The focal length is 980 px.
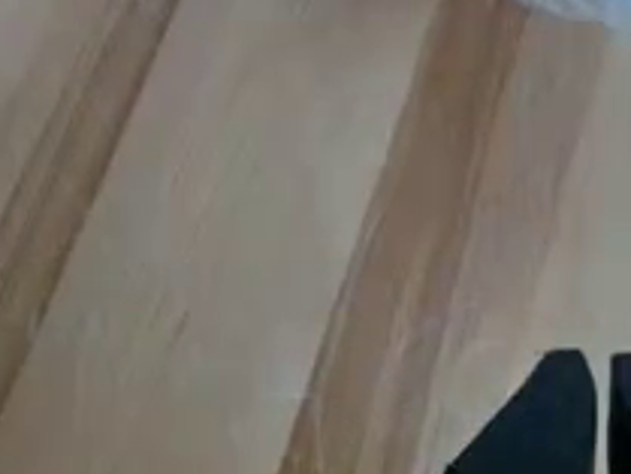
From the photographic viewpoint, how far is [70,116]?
261 mm

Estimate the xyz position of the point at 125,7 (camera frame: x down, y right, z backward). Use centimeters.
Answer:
(-6.0, -4.7, -26.8)

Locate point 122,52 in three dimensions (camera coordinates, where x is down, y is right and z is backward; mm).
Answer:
(-47, -47, -264)

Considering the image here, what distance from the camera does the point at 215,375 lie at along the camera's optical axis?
0.227 metres

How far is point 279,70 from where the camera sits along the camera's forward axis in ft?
0.816

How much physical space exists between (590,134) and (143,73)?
11.4 centimetres

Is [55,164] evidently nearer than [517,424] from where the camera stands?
No

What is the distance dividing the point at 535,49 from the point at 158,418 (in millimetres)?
121

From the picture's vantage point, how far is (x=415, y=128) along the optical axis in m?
0.232

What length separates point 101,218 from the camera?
0.816 feet

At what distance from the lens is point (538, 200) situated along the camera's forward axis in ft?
0.714

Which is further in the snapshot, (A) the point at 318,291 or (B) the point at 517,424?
(A) the point at 318,291

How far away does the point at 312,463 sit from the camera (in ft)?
0.699

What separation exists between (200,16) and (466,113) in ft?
0.248

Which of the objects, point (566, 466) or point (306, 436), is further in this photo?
point (306, 436)

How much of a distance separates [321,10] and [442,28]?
0.104 feet

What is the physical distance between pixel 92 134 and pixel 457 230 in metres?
0.097

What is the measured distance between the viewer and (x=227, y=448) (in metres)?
0.220

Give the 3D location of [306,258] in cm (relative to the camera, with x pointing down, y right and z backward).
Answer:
(0.5, -0.1, -22.9)

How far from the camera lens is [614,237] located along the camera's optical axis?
0.687ft
